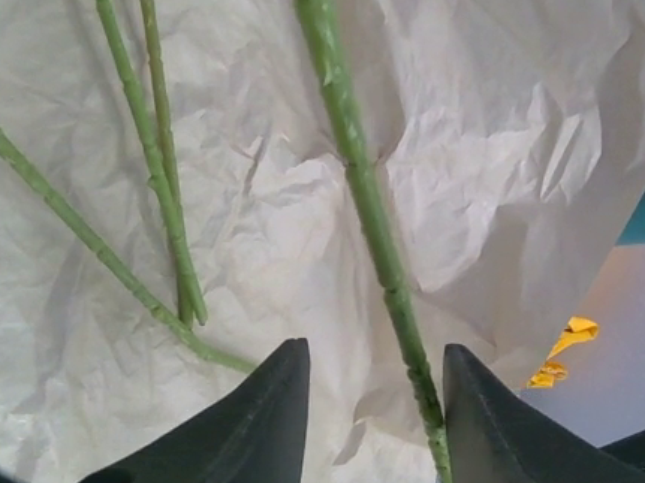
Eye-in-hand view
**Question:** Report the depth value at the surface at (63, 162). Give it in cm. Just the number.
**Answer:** 21.7

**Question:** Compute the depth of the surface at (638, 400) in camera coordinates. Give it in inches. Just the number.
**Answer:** 30.3

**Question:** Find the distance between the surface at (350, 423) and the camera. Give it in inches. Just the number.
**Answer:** 15.2

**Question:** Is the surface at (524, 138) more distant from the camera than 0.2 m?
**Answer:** Yes

